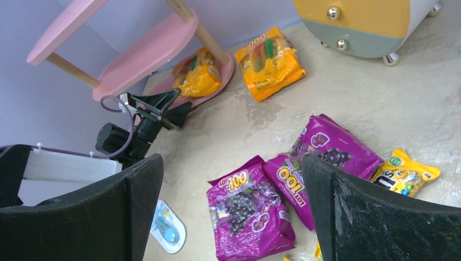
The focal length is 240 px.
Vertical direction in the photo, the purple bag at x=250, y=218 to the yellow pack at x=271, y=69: up.
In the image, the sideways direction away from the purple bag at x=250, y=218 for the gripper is left.
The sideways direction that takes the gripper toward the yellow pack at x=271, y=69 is right.
